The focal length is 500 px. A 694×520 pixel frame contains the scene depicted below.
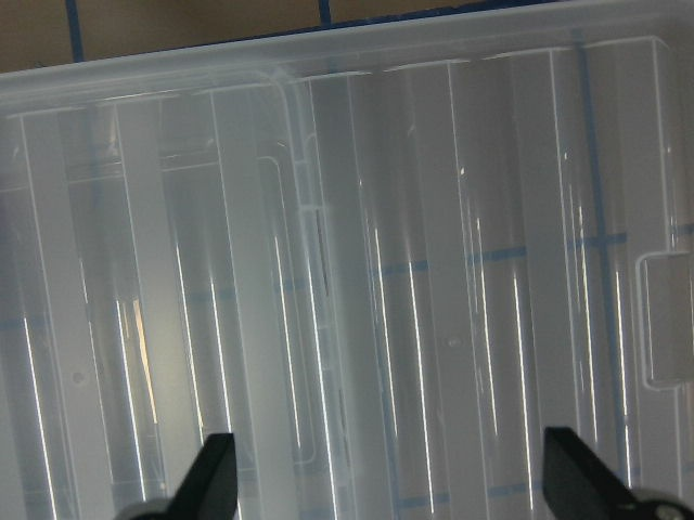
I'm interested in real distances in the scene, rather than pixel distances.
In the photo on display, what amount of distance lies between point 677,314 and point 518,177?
0.210 metres

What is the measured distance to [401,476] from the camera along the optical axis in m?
0.511

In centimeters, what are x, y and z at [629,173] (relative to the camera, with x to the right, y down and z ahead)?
(27.3, -8.4, 49.0)

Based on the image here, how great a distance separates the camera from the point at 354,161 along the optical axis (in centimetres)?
48.9

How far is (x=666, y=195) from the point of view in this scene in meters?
0.491

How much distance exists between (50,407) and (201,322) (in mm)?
174

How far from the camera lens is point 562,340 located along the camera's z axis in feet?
1.648

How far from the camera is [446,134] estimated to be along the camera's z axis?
0.488 meters

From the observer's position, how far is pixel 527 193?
0.492m

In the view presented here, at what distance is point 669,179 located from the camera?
490mm

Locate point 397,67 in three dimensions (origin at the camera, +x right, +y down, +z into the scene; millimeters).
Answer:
(46, -184, 483)

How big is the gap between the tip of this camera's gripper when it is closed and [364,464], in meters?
0.380

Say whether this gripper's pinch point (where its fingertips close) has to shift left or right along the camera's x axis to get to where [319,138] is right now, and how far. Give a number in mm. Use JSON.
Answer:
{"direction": "left", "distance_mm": 41}

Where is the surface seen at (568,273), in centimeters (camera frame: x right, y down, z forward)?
(21.6, 1.3, 49.7)

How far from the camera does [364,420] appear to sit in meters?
0.507

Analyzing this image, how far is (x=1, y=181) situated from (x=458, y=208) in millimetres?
442

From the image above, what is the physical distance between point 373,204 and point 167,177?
7.89 inches

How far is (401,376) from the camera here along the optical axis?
0.505 metres

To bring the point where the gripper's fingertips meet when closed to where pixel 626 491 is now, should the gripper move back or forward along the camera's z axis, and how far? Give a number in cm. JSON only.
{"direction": "back", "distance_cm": 4.9}

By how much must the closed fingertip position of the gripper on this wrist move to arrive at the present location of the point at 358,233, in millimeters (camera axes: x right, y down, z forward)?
(-3, -84, 334)

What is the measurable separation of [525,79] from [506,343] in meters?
0.258

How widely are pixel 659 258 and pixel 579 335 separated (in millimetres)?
109
